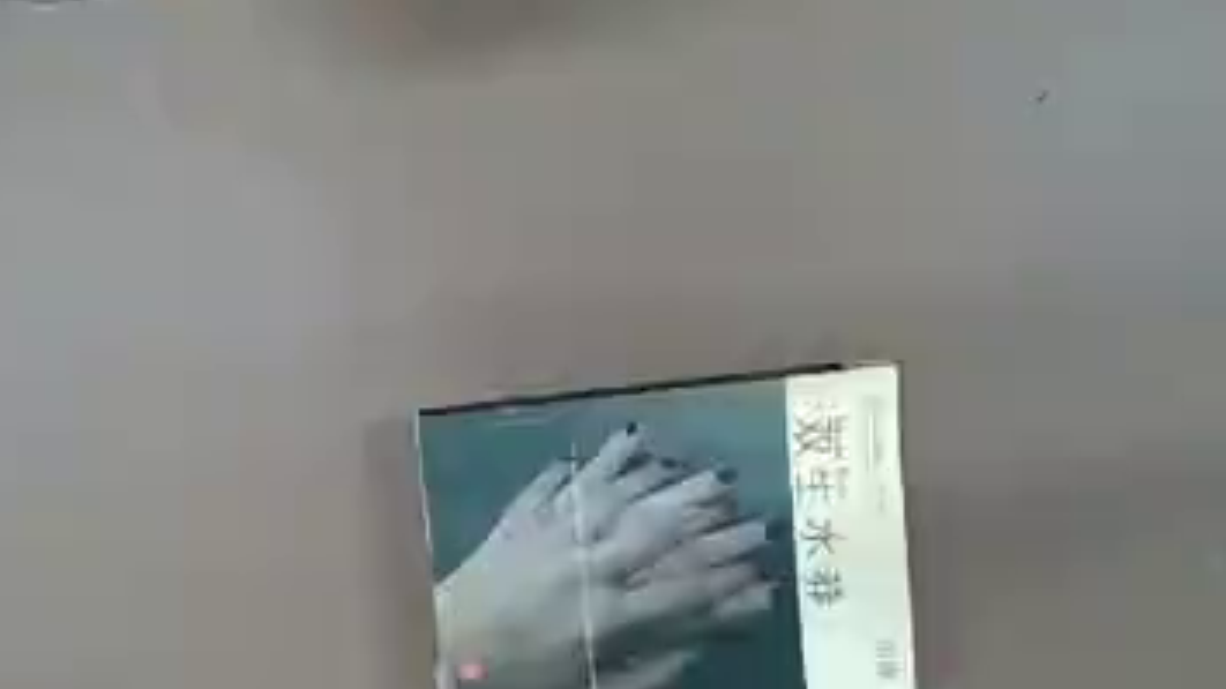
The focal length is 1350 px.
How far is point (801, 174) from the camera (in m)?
0.58
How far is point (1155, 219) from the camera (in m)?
0.58
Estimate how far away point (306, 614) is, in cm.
62.2
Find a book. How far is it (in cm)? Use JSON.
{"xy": [663, 562], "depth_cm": 58.8}
